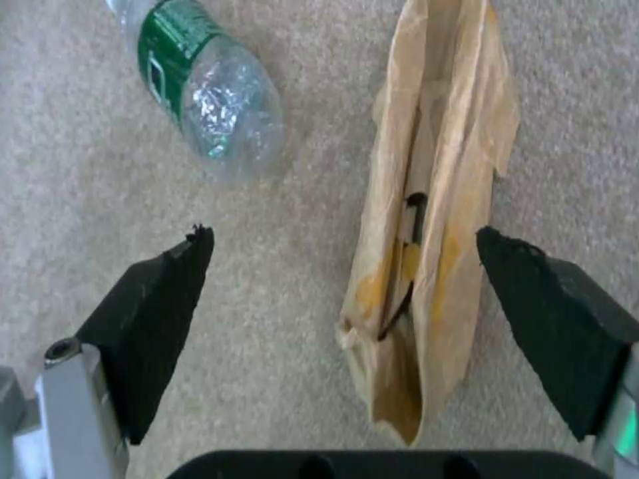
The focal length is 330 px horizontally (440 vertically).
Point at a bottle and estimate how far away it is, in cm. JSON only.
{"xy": [210, 84], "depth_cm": 18.6}
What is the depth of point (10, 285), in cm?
30.3
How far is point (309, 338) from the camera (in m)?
0.218
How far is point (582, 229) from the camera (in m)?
0.180
